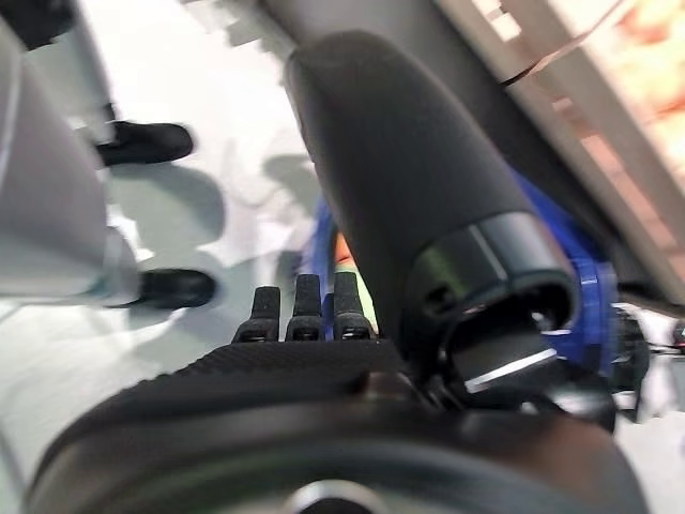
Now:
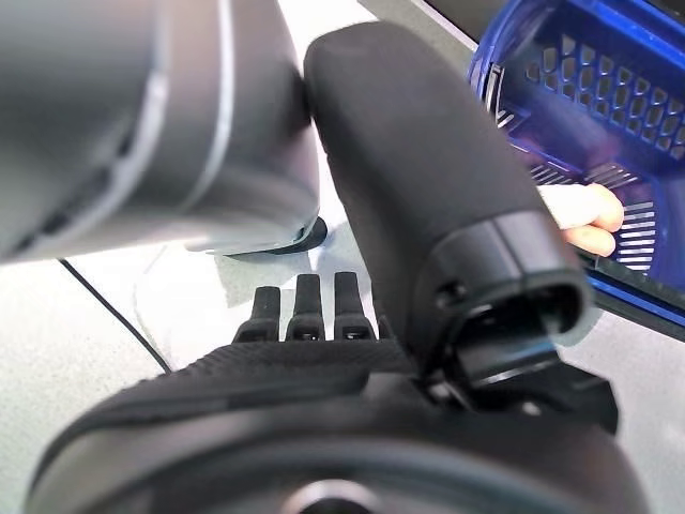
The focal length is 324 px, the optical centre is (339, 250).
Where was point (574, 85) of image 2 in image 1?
hidden
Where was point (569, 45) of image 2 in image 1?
hidden
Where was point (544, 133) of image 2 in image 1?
hidden
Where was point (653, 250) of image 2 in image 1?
hidden
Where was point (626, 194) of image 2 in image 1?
hidden
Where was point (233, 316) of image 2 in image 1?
[89, 376]
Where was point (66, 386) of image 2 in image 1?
out of view
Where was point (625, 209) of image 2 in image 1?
hidden
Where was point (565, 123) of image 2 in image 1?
hidden
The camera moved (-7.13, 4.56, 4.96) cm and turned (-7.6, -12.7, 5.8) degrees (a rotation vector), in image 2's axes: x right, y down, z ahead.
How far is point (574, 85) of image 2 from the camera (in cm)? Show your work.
Same point in image 1: hidden, so can't triangulate
Depth by eye ≈ 41.5 cm
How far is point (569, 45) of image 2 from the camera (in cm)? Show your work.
Same point in image 1: hidden, so can't triangulate
Depth by eye ≈ 37.2 cm
